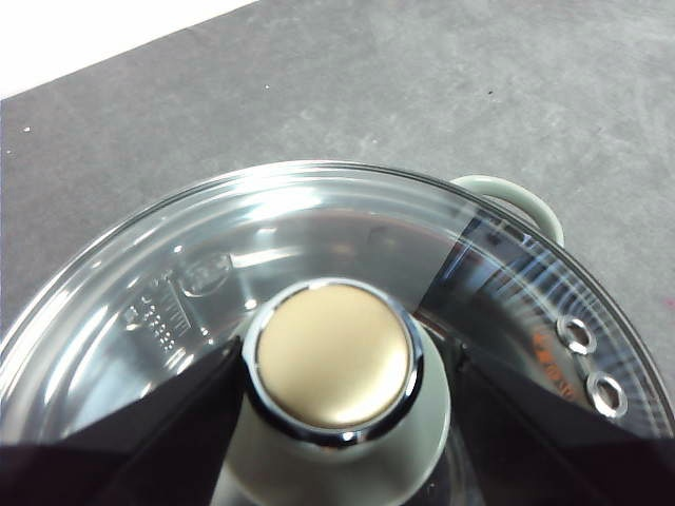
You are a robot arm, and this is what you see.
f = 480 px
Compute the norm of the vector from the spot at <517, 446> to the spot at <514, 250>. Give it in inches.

5.4 in

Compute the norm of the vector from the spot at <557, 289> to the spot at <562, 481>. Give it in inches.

5.5 in

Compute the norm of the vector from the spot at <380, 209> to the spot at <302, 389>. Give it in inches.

5.4 in

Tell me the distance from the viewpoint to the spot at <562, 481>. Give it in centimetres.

7.8 cm

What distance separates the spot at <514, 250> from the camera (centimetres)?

21.7 cm

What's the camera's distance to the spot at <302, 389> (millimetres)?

116 mm

